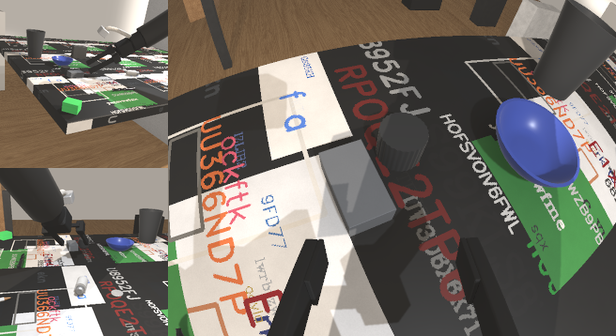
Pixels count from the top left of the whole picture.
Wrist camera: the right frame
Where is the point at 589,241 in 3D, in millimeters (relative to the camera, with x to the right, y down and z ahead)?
(176, 65, 167)

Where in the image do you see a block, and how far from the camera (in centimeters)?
[356, 187], 14.2 centimeters

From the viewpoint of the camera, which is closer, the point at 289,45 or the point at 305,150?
the point at 305,150

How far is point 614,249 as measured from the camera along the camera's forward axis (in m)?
0.166

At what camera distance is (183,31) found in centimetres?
153.9

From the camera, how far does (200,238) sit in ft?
0.418

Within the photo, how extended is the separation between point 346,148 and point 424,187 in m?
0.059

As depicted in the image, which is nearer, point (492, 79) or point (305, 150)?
point (305, 150)

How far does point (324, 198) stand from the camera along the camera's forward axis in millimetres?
157

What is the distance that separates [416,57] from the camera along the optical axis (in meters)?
0.247

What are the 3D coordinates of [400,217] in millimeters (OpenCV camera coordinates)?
(5, 32, 158)

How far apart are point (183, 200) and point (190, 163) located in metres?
0.031

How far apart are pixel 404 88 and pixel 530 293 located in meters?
0.197

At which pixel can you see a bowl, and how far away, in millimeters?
(536,144), 206 millimeters

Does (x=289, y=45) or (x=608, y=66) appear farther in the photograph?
(x=289, y=45)

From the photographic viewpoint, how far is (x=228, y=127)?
17.2 centimetres

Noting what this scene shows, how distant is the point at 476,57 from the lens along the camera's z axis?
26.9 cm

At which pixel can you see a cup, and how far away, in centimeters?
(574, 51), 19.6 centimeters

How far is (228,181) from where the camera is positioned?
15.1 cm

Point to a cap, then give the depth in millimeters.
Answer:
(401, 141), 157 millimeters

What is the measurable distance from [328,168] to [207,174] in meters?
0.099
